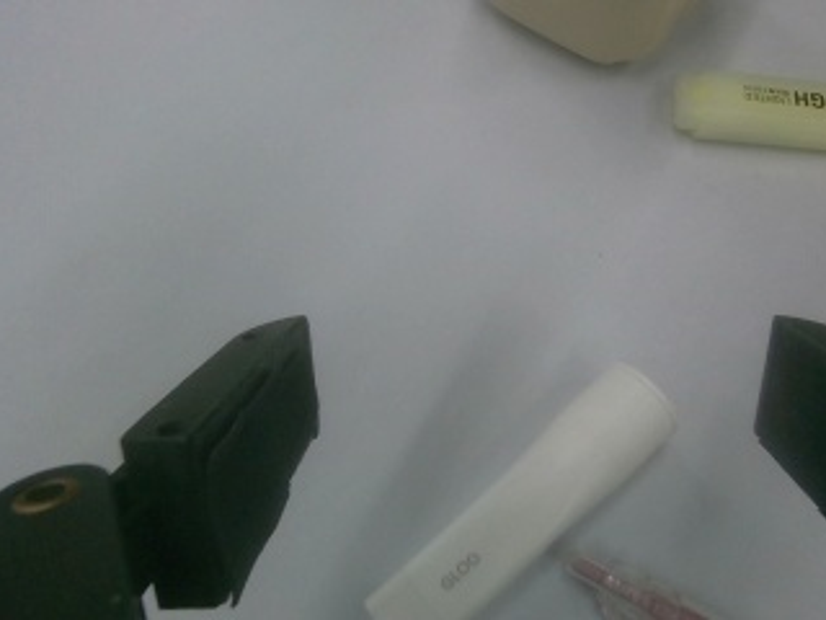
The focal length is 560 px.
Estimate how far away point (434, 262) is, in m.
0.183
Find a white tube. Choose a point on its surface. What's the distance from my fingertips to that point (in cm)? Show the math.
Where the fingertips would meet: pixel (528, 347), depth ≈ 11.4 cm
White tube: pixel (540, 497), depth ≈ 15.4 cm
Ahead = object depth − fingertip depth = 15.4 − 11.4 = 4.0 cm
Right of the fingertips ≈ 0.7 cm
Down from the fingertips ≈ 4.4 cm
Distance = √(ahead² + right² + down²) = √(4.0² + 0.7² + 4.4²) = 6.0 cm
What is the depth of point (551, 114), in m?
0.206
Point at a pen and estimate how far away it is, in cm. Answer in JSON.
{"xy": [631, 587], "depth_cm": 14.9}
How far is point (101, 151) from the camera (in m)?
0.195
